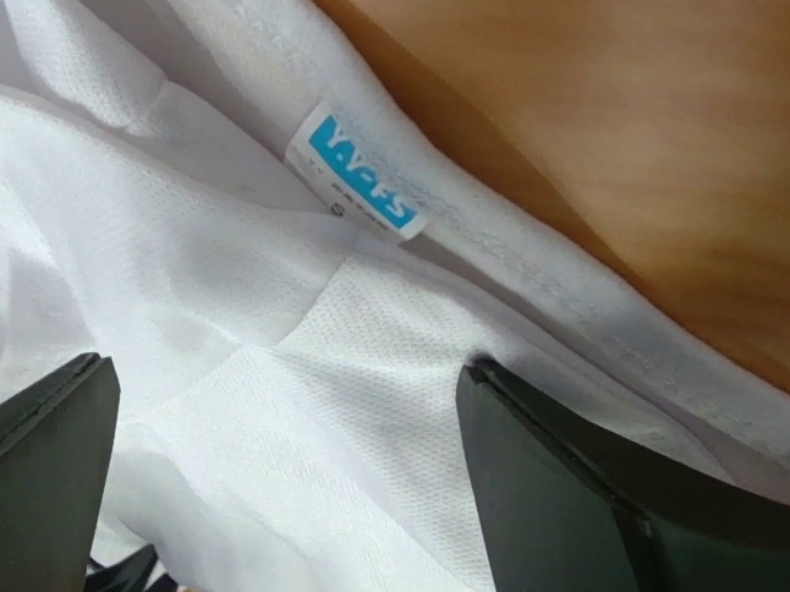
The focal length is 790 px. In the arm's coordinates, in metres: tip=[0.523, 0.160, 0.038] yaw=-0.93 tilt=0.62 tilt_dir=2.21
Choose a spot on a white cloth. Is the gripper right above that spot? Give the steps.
White cloth: pixel (100, 61)
Where the gripper would land: (295, 342)
Offset right in the picture ≈ -0.043 m
Offset up in the picture ≈ 0.044 m
Picture right, in the arm's axes = (cos(yaw), sin(yaw)) = (cos(-0.93), sin(-0.93)) = (0.598, -0.802)
Picture up, in the arm's axes = (-sin(yaw), cos(yaw)) = (0.802, 0.598)
Move = offset right × picture right + offset up × picture up = -0.043 × (0.598, -0.802) + 0.044 × (0.802, 0.598) = (0.010, 0.061) m
Target = tip + move = (0.523, 0.160) + (0.010, 0.061) = (0.533, 0.221) m
Length of the move = √(0.010² + 0.061²) = 0.062 m
Lined up (within 0.02 m)? 0.062 ≥ 0.02, so no
